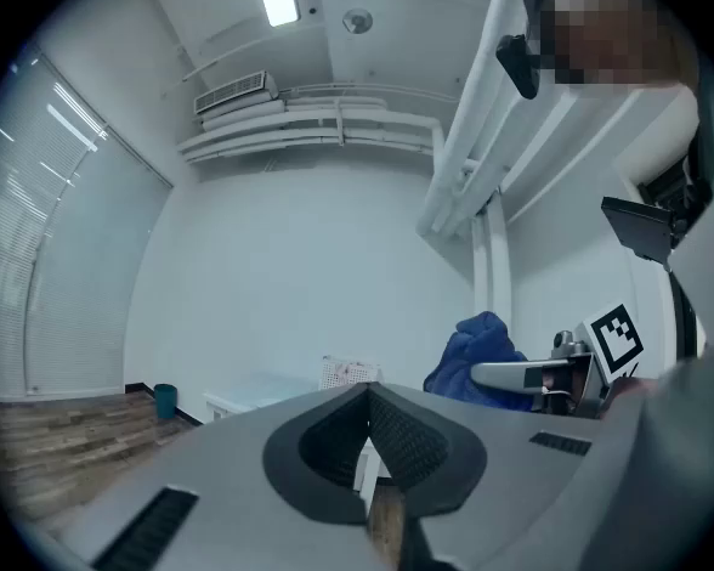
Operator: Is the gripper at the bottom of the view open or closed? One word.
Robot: Open
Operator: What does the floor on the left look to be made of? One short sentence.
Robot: It looks like wood or wood-effect planks.
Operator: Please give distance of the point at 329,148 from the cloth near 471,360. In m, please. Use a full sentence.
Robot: The direct distance between the point at 329,148 and the cloth near 471,360 works out to 2.22 m.
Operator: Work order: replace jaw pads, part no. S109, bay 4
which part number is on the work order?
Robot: The part number is S109.
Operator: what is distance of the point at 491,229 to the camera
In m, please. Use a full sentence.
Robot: The point at 491,229 has a depth from the camera of 0.83 m.
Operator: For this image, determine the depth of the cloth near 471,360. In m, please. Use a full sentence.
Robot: The distance between the lens and the cloth near 471,360 is 0.18 m.
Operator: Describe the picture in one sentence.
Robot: A wide-angle view past a grey and black gripper shows a white-walled room with pipes near the ceiling, blinds on the left, and a blue cloth beside a second device with a black and white square marker.
